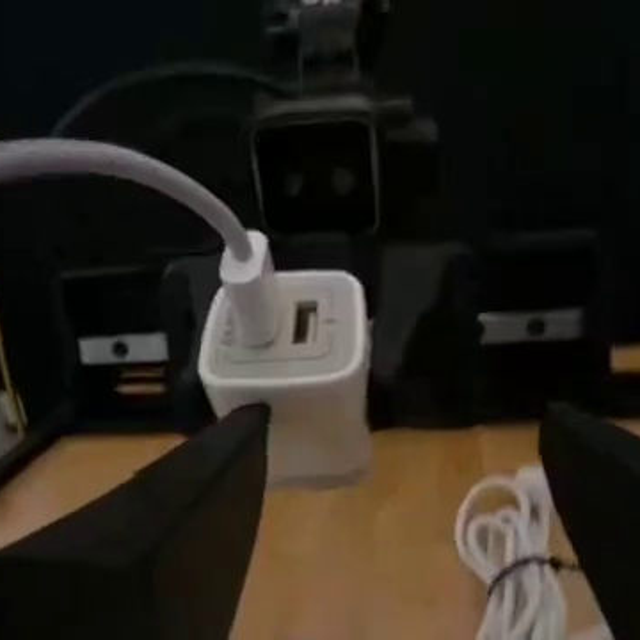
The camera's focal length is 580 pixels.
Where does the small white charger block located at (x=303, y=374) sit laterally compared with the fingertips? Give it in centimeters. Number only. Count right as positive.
-1.9
